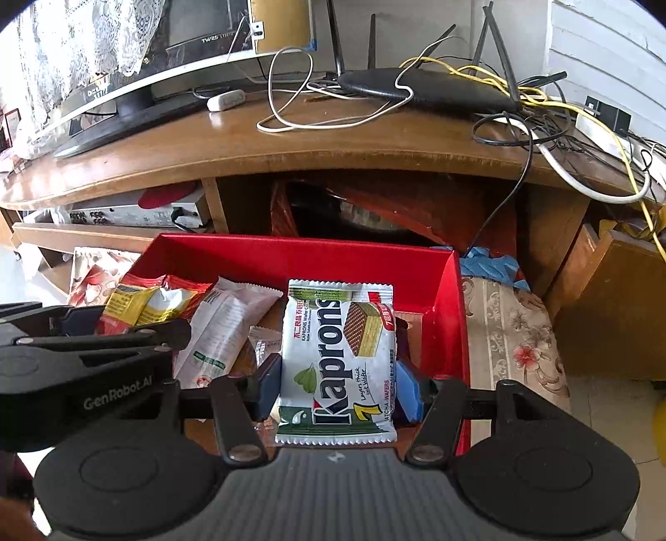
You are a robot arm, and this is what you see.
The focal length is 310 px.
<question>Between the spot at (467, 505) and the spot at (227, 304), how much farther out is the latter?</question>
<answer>0.216 m</answer>
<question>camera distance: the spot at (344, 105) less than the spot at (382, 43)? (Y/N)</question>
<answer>Y</answer>
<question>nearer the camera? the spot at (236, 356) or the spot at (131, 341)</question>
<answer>the spot at (131, 341)</answer>
